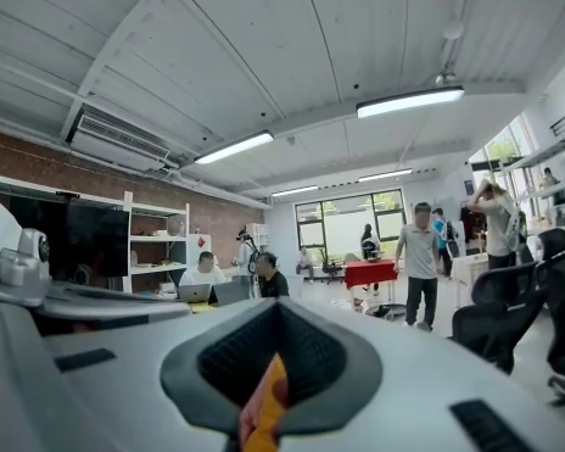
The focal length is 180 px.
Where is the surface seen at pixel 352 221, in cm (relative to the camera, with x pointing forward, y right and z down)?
(550.3, 215.8, -12.5)

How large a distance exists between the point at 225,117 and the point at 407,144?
354.0cm

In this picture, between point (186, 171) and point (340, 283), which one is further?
point (340, 283)

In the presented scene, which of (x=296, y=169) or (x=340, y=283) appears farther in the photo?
(x=340, y=283)

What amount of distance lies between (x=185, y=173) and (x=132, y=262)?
2.341 meters

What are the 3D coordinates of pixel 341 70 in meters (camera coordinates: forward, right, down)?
(1.505, 0.642, -1.633)

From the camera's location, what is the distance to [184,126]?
7.108 ft

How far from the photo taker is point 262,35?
3.568ft

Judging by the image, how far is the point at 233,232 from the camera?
516.4 centimetres

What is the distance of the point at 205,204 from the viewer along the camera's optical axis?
13.933 feet

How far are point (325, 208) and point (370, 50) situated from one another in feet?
15.266

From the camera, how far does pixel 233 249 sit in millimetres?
5077

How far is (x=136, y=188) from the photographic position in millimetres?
2660

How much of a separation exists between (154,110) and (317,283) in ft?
18.090

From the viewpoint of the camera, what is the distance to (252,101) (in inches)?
75.24

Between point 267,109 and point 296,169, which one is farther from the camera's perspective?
point 296,169

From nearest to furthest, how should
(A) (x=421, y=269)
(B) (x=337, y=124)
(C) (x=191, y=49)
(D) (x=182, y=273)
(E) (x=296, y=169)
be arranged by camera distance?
(C) (x=191, y=49) < (A) (x=421, y=269) < (B) (x=337, y=124) < (D) (x=182, y=273) < (E) (x=296, y=169)

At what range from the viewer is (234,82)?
1581 millimetres

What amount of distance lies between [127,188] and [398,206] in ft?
22.463

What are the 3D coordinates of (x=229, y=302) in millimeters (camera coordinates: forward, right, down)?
(1799, -533, 789)

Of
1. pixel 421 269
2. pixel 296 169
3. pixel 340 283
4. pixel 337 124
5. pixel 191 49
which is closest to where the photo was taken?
pixel 191 49

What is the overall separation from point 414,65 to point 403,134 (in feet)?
5.744

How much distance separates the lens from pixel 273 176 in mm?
4633
